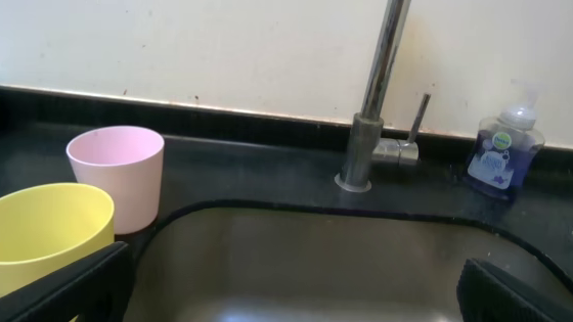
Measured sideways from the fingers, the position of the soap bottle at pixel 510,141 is 10.4 in to the right.
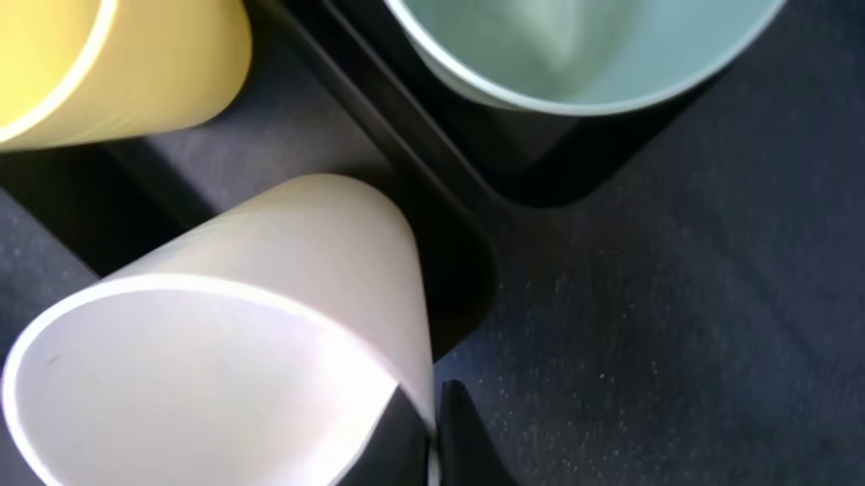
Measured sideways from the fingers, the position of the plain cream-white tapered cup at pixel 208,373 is 2.1 in to the left.
